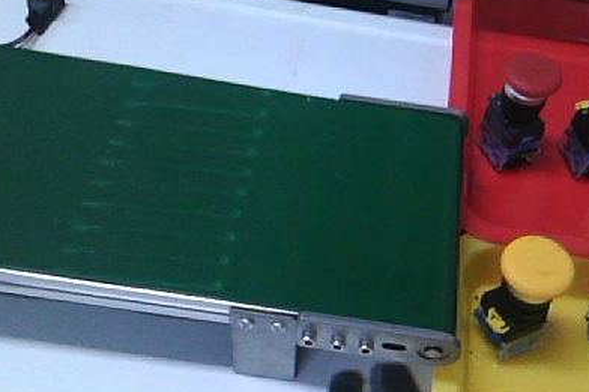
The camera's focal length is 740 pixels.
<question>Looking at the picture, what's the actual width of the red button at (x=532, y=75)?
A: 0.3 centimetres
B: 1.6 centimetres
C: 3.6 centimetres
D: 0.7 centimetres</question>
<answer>C</answer>
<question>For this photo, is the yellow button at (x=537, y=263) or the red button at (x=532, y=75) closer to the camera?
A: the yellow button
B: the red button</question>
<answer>A</answer>
